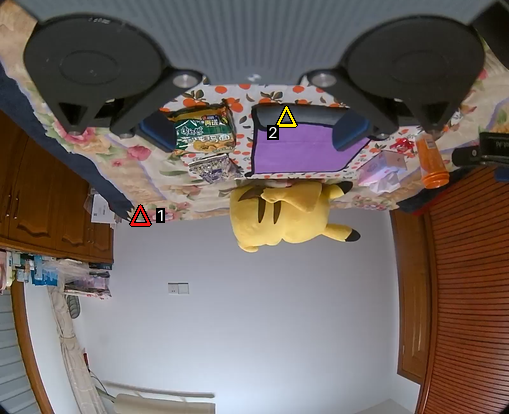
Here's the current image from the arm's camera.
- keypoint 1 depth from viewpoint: 107 cm
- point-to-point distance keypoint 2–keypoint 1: 92 cm
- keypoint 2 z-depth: 43 cm
